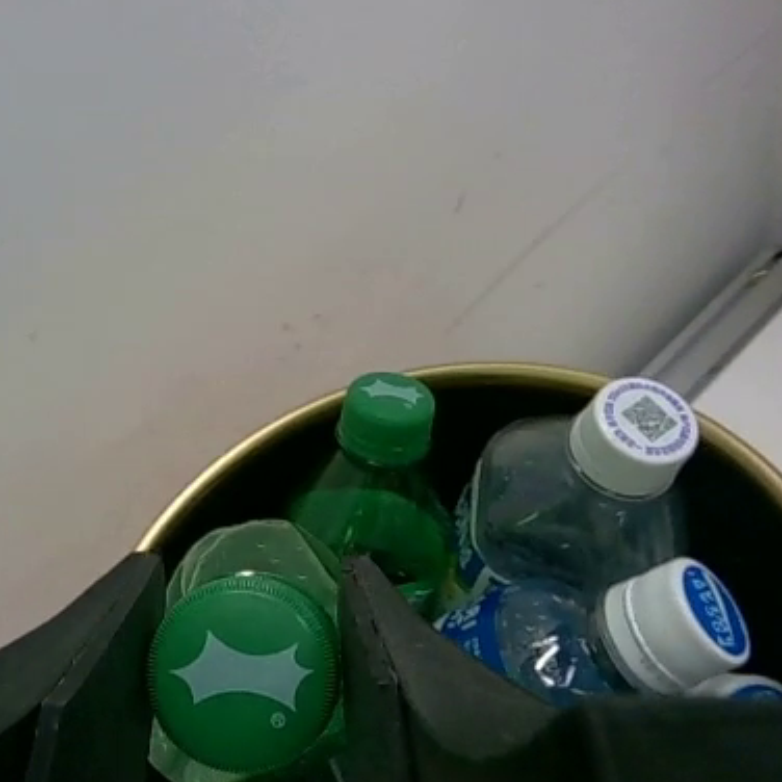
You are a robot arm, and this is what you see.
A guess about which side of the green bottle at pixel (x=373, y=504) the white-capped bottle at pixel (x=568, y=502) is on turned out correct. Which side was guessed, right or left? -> Right.
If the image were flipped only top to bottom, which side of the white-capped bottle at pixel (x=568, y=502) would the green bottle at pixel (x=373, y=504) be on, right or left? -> Left.
